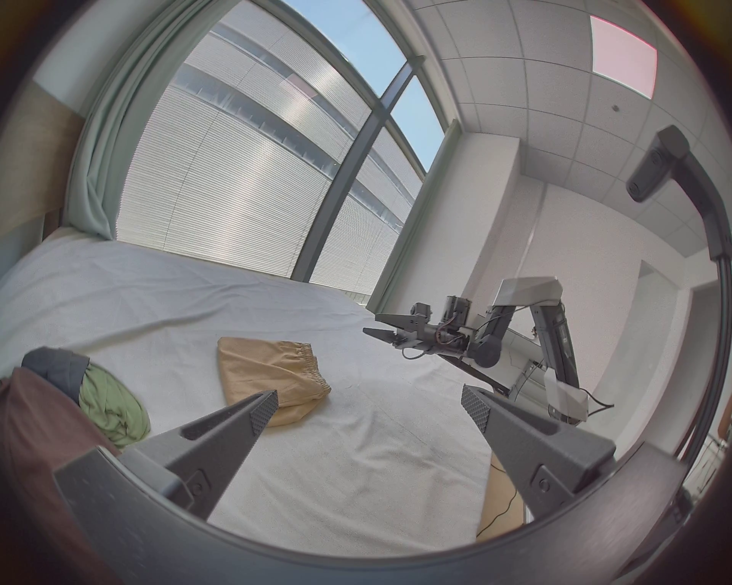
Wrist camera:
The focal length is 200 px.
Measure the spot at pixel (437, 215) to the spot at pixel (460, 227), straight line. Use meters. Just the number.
0.31

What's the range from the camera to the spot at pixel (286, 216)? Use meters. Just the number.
1.32

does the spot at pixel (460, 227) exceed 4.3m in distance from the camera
No.

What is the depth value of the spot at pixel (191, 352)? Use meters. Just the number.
0.35

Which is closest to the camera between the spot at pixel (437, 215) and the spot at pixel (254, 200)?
spot at pixel (254, 200)

